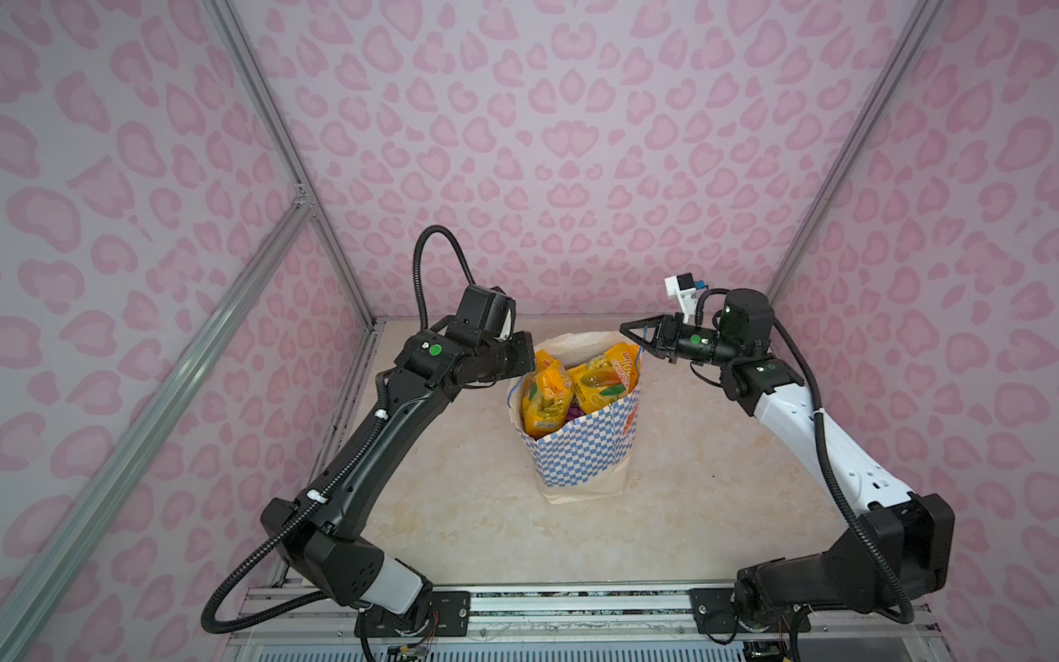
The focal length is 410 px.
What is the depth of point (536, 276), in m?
1.149
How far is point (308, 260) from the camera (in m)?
0.975
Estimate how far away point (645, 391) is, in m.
1.065
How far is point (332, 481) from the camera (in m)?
0.420
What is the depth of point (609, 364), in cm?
86.1
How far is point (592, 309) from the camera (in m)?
1.253
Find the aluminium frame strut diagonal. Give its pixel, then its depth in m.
(246, 276), 0.750 m
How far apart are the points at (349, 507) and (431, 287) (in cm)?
84.4
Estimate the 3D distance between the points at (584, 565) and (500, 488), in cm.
23.2
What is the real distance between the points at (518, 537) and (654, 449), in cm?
36.6
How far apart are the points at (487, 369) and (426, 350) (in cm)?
10.9
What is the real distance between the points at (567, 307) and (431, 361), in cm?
80.2
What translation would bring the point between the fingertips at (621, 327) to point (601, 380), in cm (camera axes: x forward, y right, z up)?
12.2, -1.8, -10.0
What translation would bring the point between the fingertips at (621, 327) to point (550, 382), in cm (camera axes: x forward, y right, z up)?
3.2, -12.3, -9.8
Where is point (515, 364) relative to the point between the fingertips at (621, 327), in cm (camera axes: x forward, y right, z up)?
-7.9, -17.9, -6.1
